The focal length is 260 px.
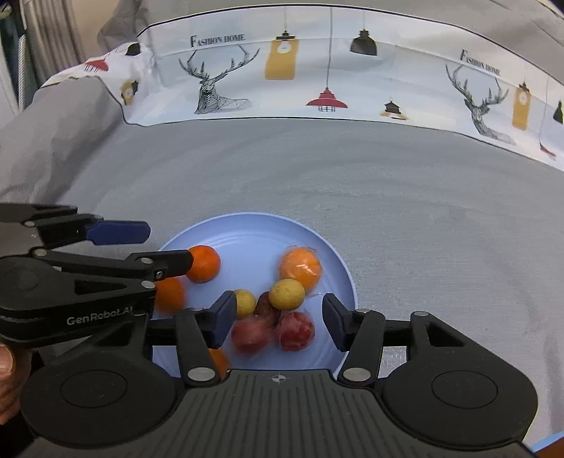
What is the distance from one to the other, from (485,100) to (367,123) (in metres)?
0.349

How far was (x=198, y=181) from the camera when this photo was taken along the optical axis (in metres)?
0.349

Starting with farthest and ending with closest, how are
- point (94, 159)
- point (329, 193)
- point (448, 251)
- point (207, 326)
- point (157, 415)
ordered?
point (94, 159) → point (329, 193) → point (448, 251) → point (207, 326) → point (157, 415)

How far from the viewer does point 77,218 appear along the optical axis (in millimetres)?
141

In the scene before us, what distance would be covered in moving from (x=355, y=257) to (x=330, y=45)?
0.445 metres

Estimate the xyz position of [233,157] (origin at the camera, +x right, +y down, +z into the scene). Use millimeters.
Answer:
(-71, -119, 378)

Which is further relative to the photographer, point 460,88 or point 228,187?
point 460,88

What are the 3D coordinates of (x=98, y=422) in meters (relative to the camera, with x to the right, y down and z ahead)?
(-0.037, 0.038, 0.033)

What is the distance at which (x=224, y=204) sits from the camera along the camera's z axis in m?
0.320

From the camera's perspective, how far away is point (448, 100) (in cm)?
44.5

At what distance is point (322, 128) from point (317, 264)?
291 millimetres

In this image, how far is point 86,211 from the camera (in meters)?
0.318

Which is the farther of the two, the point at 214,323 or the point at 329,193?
the point at 329,193

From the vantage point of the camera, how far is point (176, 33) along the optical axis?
1.452 ft

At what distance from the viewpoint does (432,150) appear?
374 millimetres

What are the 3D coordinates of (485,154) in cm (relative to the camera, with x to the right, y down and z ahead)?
(39.2, -15.8, 37.3)

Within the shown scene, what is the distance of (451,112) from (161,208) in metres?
0.602

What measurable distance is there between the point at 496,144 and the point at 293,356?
1.895ft

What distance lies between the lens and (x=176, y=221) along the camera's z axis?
30.6cm

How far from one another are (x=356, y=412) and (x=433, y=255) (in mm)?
261

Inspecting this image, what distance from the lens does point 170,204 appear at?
1.064ft

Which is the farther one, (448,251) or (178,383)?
(448,251)

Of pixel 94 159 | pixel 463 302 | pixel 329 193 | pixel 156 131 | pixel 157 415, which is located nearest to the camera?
pixel 157 415
